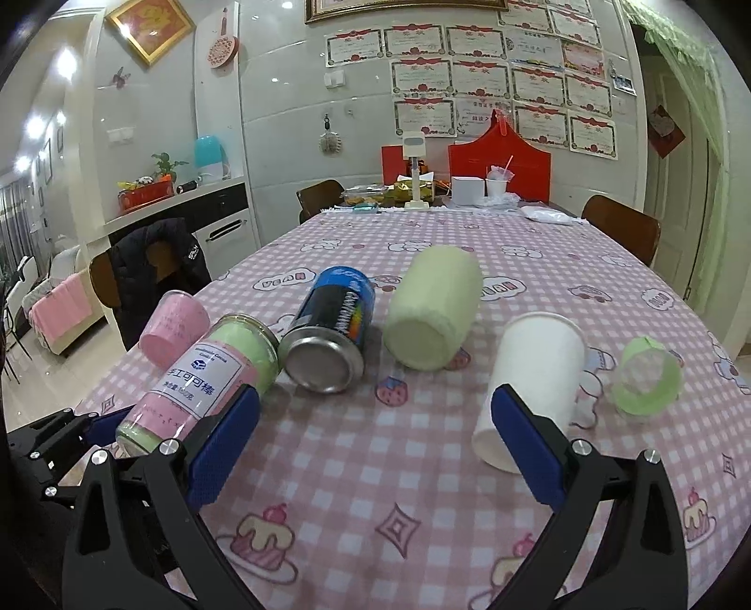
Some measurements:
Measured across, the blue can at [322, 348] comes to 5.5 cm.
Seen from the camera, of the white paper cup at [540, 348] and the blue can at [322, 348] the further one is the blue can.
